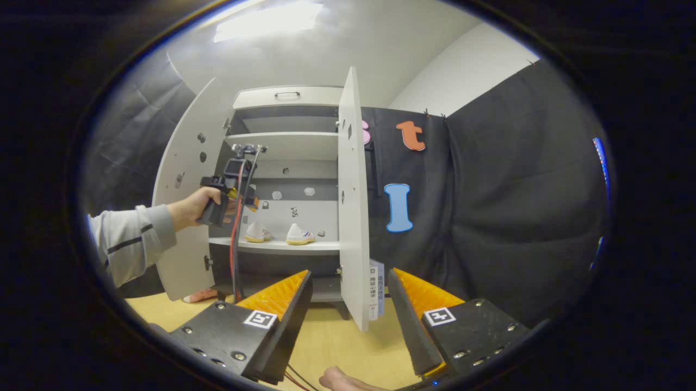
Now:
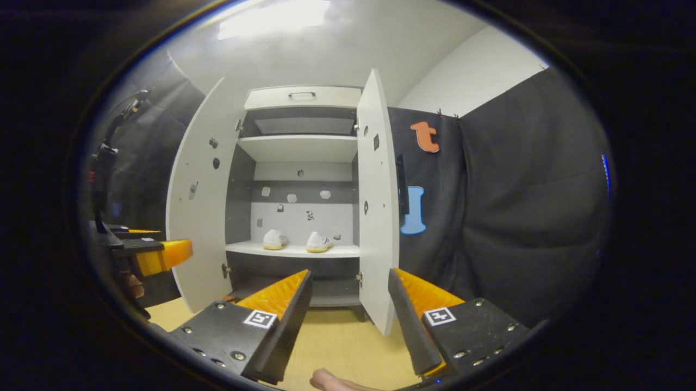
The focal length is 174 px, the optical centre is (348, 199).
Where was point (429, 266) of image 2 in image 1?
[418, 264]
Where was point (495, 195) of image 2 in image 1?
[483, 191]
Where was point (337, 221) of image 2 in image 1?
[321, 217]
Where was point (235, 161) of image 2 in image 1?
[222, 156]
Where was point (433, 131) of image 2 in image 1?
[418, 130]
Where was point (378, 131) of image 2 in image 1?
[351, 121]
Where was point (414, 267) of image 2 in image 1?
[403, 266]
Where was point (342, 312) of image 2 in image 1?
[326, 309]
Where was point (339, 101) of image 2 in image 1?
[322, 100]
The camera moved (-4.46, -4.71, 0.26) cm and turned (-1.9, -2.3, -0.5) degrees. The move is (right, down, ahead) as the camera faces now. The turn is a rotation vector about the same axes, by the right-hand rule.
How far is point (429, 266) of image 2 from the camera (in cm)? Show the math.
Match in image 1: (418, 264)
Lens distortion: too large to triangulate
Depth by eye ≈ 92.7 cm
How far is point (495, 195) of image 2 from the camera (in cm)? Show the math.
Match in image 1: (483, 191)
Lens distortion: too large to triangulate
Depth by eye ≈ 76.0 cm
